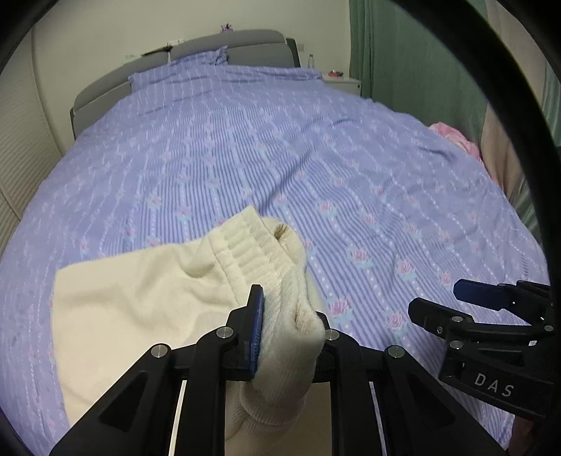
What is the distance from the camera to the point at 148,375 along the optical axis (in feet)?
0.16

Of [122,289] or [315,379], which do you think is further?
[122,289]

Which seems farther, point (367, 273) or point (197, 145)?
point (197, 145)

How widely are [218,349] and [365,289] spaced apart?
0.585 feet

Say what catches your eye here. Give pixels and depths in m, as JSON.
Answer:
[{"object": "bedspread", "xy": [281, 158], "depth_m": 0.348}]

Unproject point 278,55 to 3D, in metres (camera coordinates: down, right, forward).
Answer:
(-1.275, 0.011, 1.101)

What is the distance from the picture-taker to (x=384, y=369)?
0.06 m

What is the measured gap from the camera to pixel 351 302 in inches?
7.73

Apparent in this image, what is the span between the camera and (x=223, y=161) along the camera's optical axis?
1.161 feet

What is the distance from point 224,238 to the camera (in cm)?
16.1

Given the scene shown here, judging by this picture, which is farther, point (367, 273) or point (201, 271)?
point (367, 273)

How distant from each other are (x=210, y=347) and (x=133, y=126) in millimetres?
884

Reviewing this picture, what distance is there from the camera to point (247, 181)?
31.3 centimetres

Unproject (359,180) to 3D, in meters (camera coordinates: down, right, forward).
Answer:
(-0.089, 0.127, 0.307)

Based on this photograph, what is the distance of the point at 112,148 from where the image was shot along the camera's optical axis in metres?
0.49

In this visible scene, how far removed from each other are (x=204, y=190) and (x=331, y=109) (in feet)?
1.40

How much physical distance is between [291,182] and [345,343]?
0.27 meters

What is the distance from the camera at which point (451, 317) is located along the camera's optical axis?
0.302 feet
